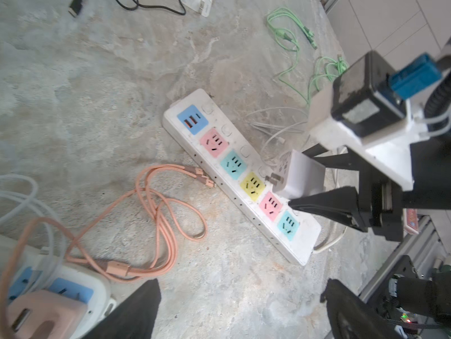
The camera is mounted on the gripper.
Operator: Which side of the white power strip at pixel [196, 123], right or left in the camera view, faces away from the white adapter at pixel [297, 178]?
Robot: Left
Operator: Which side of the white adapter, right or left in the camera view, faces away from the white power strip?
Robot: Right
